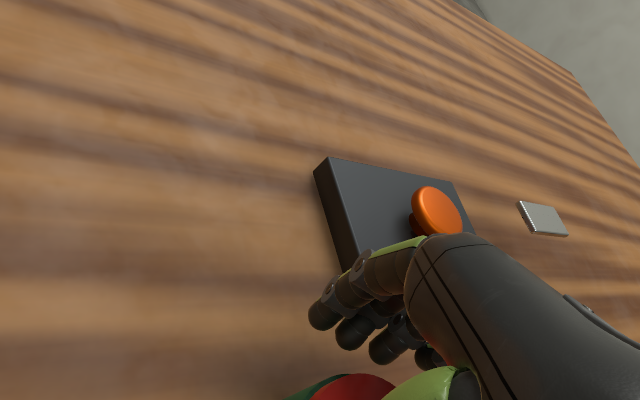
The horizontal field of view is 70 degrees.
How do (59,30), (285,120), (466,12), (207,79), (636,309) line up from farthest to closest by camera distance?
(466,12) > (636,309) > (285,120) > (207,79) > (59,30)

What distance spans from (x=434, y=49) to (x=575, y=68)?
3.950 m

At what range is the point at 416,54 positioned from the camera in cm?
56.4

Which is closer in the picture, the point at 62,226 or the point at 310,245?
the point at 62,226

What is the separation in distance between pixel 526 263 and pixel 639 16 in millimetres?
4127

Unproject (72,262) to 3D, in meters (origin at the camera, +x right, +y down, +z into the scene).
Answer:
(-0.107, 0.027, 0.196)

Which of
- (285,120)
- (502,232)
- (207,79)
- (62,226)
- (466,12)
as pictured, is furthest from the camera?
(466,12)

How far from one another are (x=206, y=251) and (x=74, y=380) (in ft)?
0.276

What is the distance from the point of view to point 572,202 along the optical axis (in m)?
0.604

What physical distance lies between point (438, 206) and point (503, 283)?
0.704 feet

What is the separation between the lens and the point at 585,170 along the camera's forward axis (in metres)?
0.719

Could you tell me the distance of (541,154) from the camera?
0.636m

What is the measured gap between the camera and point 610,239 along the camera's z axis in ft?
2.011

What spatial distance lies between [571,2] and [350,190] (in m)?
4.586

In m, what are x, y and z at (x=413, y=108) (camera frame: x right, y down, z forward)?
(0.098, -0.096, 0.476)

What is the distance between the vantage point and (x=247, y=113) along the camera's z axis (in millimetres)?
317

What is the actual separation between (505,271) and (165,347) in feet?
0.497

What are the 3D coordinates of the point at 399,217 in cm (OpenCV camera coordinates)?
(5.6, 1.2, 32.0)

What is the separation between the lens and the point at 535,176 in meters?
0.577

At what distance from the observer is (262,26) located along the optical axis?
390mm

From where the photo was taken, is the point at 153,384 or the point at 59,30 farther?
the point at 59,30

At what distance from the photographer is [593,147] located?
0.827 metres

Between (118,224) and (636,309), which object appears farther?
(636,309)
